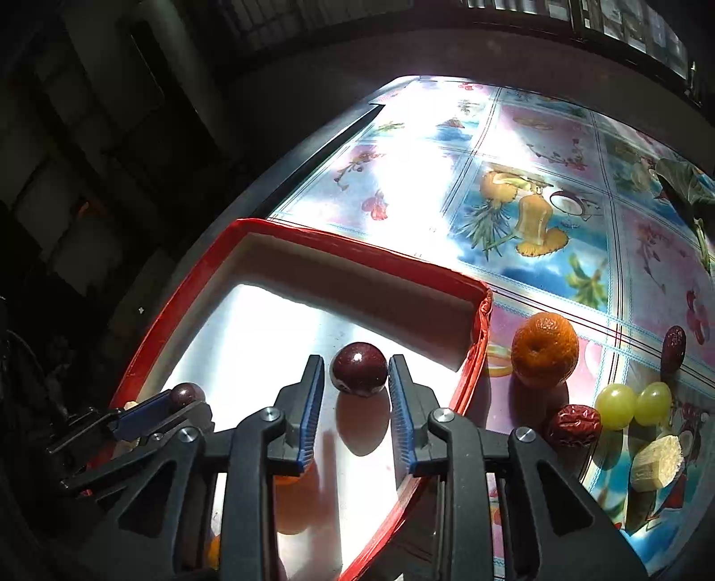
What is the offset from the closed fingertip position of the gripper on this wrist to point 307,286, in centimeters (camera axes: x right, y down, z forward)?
(-3.3, -4.2, 5.6)

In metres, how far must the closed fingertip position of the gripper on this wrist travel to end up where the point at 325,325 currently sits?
0.045

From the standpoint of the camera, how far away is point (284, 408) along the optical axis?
0.268 ft

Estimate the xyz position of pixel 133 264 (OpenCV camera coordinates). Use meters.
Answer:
(-1.324, -0.180, 1.256)

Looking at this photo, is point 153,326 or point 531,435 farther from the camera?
point 153,326

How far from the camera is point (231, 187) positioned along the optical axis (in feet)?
4.143

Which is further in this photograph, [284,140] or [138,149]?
[284,140]

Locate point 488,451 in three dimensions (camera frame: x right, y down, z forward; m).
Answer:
(0.038, 0.045, 0.062)

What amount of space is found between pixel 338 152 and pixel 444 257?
20.4 cm

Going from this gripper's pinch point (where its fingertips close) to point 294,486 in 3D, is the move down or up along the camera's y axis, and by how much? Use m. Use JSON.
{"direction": "down", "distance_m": 0.064}

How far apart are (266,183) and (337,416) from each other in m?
0.263

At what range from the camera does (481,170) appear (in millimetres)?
211

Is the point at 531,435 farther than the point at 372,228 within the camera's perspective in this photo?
No

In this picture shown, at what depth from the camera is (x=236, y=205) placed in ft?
0.921

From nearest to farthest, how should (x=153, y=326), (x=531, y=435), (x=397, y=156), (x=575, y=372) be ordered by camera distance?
(x=531, y=435) < (x=575, y=372) < (x=153, y=326) < (x=397, y=156)

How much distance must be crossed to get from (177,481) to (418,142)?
0.323m

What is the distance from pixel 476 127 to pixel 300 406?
1.075 ft

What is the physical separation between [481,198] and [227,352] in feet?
0.734

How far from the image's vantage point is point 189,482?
0.045m

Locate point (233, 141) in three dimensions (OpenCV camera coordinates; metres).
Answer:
(-0.764, -0.972, 1.435)

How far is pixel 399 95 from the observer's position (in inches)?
13.49

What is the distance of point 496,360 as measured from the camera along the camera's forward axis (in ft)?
0.423

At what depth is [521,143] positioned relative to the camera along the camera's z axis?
22.1 cm

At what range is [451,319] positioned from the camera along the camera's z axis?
5.58 inches

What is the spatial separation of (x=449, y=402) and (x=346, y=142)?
0.307m

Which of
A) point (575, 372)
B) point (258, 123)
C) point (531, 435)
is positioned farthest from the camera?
point (258, 123)

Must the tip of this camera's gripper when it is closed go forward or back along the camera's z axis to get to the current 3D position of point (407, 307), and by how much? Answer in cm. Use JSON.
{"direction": "forward", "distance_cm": 2.5}
